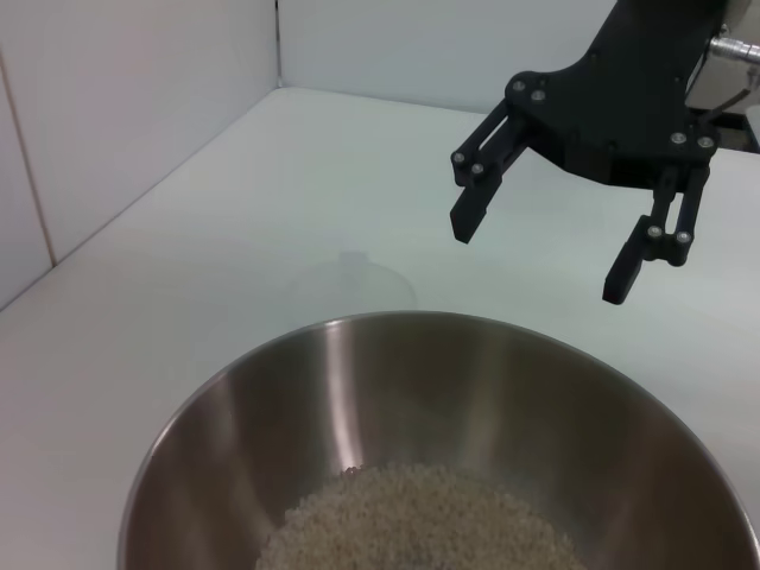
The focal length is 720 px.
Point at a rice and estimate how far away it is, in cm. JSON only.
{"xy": [397, 517], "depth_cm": 35.6}
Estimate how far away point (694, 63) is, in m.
0.290
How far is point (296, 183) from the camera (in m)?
0.639
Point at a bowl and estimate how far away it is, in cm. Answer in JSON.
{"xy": [489, 398], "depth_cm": 37.1}
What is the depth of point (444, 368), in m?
0.373
